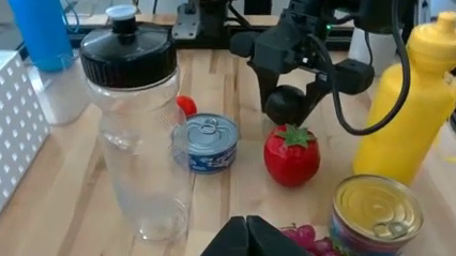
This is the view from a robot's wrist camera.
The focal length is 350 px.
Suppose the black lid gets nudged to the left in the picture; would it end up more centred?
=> no
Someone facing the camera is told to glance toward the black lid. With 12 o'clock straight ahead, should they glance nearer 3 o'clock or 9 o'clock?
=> 3 o'clock
